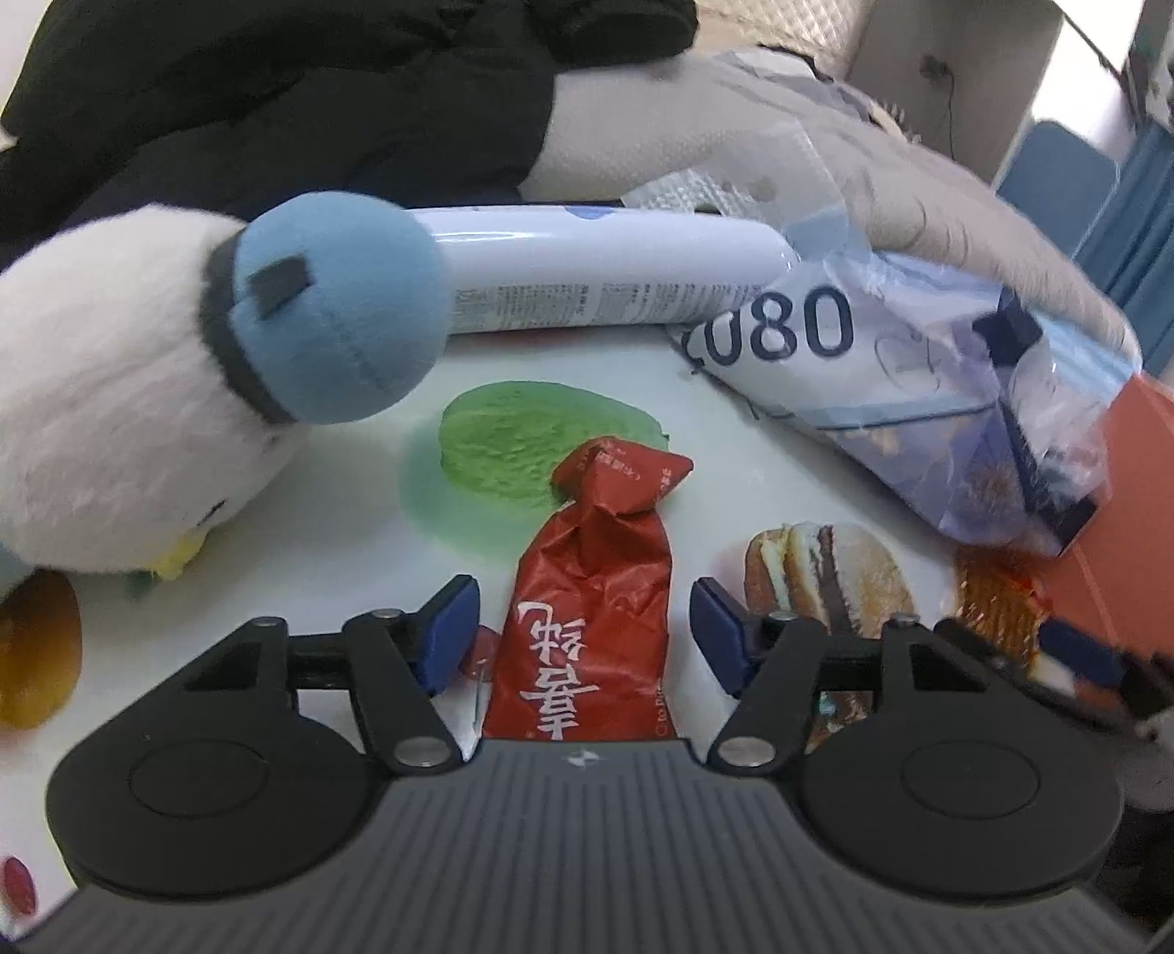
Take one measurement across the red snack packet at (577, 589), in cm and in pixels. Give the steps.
Real span ~ 4.5 cm
Endpoints: (514, 585), (669, 596)
Span in pixels = sqrt((669 - 514)**2 + (596 - 585)**2) = 155 px
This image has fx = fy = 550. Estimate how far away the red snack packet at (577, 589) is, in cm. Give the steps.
Depth = focal length * real span / span in pixels = 550 * 4.5 / 155 = 16.0 cm
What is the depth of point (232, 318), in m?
0.096
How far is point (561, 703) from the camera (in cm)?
13.1
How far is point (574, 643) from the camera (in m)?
0.142
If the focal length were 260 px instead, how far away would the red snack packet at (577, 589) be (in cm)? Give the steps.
Depth = focal length * real span / span in pixels = 260 * 4.5 / 155 = 7.5 cm
